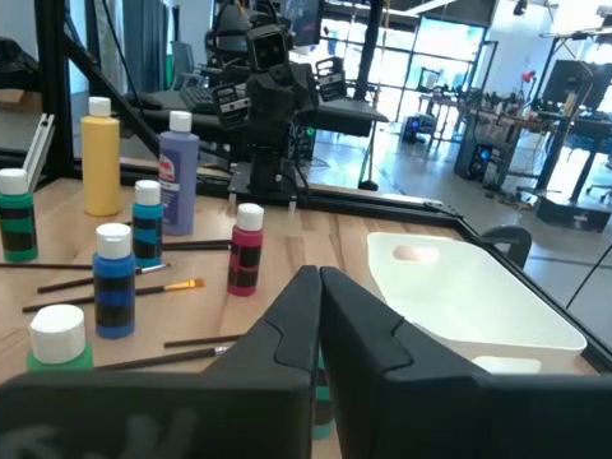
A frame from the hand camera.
### Determine the physical width of the yellow bottle. A rough figure will do. Spell it out.
Five centimetres

